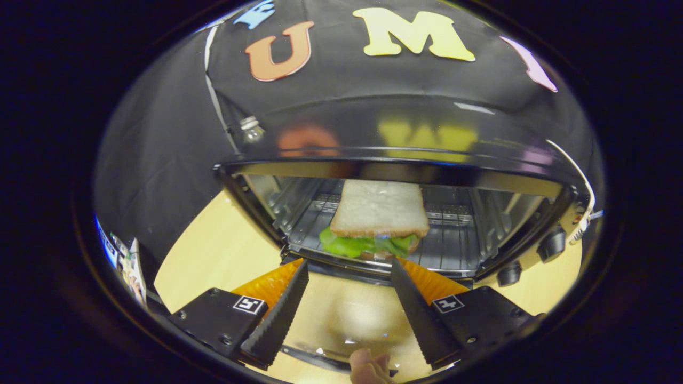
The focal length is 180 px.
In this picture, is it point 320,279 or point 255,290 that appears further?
point 320,279

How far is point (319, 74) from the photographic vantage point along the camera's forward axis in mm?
397

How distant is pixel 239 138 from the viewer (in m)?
0.57

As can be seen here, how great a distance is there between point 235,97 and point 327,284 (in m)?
0.74

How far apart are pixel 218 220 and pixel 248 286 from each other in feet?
1.62

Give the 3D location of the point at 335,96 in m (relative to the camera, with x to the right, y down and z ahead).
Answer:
(-0.022, -0.343, 0.441)

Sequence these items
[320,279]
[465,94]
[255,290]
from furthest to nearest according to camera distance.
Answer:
[465,94]
[320,279]
[255,290]

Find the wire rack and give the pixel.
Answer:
(453, 250)

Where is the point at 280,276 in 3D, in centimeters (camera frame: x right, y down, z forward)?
(-4.8, 6.9, 11.0)

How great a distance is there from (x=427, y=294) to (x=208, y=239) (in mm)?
553

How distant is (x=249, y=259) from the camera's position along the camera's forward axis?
310 mm

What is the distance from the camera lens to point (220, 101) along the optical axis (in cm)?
45.6

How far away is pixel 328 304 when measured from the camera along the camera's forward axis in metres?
0.21

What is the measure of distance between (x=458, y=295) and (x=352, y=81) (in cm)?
55.8

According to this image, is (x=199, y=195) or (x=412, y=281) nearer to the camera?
(x=412, y=281)

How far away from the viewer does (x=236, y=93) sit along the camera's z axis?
0.44m

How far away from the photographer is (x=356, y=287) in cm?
22.1

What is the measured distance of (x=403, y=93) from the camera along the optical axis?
382 mm
